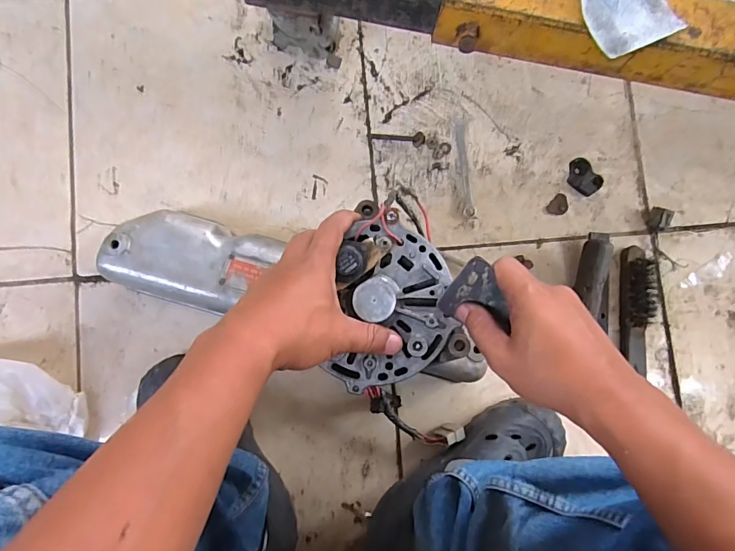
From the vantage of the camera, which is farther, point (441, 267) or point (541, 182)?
point (541, 182)

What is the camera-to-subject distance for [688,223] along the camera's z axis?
24.07 inches

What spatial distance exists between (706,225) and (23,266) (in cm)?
96.7

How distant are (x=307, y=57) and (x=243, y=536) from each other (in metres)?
0.59

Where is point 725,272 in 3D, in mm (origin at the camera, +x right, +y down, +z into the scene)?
(537, -5, 612)

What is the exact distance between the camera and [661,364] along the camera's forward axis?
0.60 meters

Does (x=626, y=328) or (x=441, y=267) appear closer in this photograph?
(x=441, y=267)

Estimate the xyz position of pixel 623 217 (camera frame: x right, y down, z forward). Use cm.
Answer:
(38.0, -8.6, 61.2)

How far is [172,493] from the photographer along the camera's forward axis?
0.664ft

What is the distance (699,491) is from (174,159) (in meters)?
0.64

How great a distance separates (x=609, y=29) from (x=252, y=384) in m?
0.51

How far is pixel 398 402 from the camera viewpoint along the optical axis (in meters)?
0.56

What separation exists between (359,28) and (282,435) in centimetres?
58.4

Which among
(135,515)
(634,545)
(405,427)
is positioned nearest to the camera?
(135,515)

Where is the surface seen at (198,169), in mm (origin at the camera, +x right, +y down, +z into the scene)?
(-233, -147, 601)

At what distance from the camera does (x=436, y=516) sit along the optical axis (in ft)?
1.41

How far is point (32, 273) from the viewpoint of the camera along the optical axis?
58.5 centimetres

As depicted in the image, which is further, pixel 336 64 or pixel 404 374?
pixel 336 64

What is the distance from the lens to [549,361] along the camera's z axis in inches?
10.38

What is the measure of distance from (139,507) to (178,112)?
0.55m

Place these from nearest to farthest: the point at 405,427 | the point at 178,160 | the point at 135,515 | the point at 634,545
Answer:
the point at 135,515
the point at 634,545
the point at 405,427
the point at 178,160

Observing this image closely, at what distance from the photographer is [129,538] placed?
0.18m

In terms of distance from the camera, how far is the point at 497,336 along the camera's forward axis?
29.7 centimetres
